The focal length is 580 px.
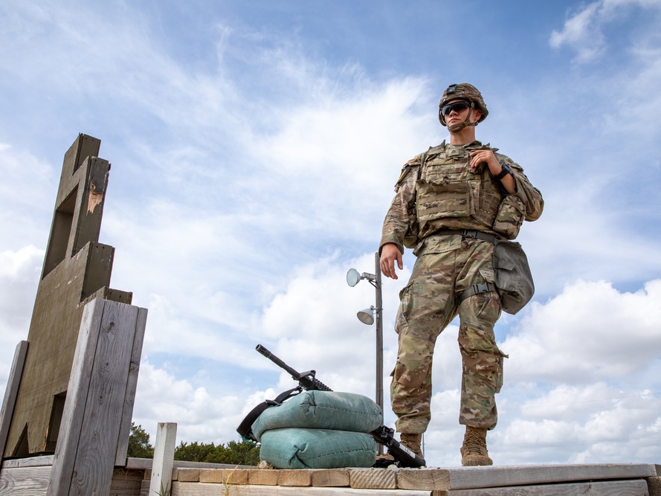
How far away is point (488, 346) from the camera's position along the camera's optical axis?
11.4 feet

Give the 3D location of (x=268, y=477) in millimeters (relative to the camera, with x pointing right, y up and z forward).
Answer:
(-235, -878, 2225)

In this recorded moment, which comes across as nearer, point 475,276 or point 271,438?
point 271,438

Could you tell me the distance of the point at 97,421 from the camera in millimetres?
3163

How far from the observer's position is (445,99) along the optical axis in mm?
4216

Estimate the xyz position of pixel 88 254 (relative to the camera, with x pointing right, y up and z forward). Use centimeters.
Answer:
(-147, -4, 356)

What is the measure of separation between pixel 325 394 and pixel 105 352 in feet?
4.42

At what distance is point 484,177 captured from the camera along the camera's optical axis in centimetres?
395

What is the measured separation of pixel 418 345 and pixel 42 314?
275 centimetres

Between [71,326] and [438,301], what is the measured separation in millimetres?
2283

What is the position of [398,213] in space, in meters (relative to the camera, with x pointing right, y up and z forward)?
(0.49, 0.25, 4.15)

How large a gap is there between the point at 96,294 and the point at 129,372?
50 cm

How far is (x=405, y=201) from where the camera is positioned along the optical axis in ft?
13.7

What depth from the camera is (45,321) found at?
165 inches

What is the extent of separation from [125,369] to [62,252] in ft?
6.09

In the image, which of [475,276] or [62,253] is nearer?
[475,276]

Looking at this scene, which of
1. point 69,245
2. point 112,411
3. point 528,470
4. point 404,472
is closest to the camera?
point 404,472

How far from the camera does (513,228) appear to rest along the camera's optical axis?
3908 mm

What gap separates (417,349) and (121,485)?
73.1 inches

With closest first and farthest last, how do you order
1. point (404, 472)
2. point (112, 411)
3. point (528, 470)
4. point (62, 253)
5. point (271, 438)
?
1. point (404, 472)
2. point (528, 470)
3. point (271, 438)
4. point (112, 411)
5. point (62, 253)

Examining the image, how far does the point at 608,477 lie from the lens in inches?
94.3

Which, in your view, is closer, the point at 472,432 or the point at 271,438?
the point at 271,438

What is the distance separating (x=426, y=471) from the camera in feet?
5.33
